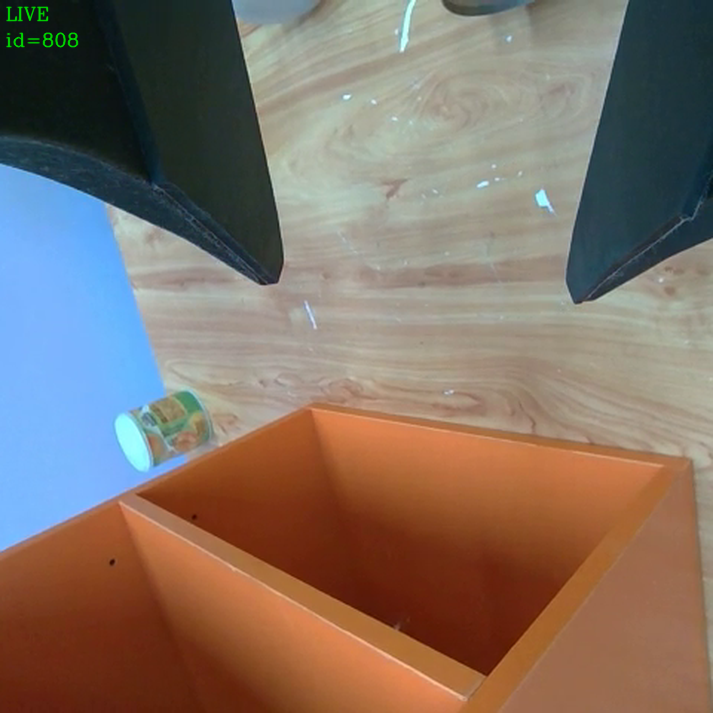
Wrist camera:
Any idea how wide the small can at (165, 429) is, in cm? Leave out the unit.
7.0

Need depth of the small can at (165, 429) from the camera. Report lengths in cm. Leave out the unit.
68.7

